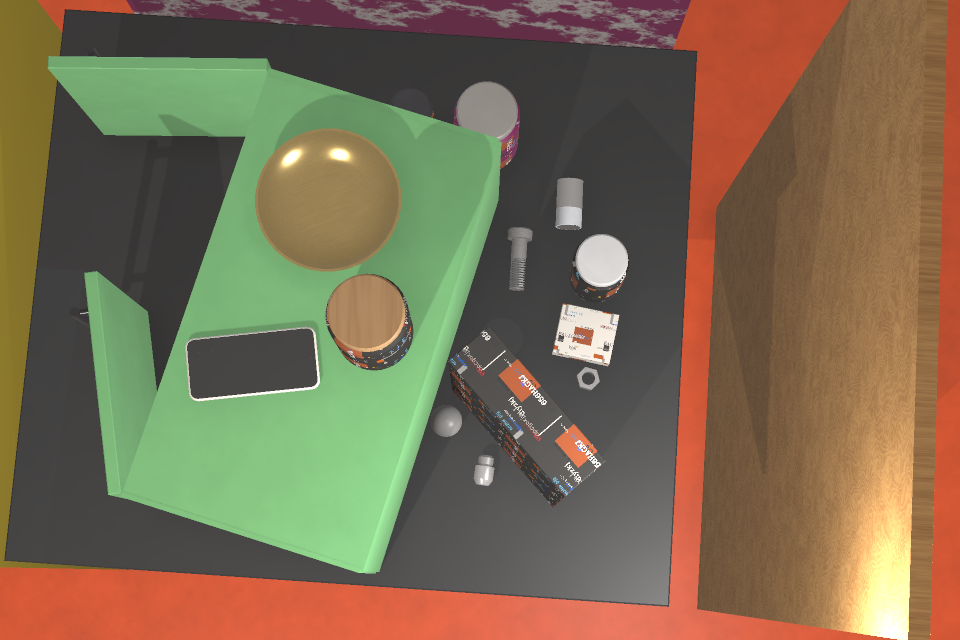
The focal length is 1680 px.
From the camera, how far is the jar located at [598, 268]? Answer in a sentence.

It's 2.03m away.

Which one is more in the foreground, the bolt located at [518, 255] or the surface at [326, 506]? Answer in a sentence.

The surface at [326, 506] is in front.

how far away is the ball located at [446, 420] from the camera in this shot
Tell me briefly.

Depth: 2.08m.

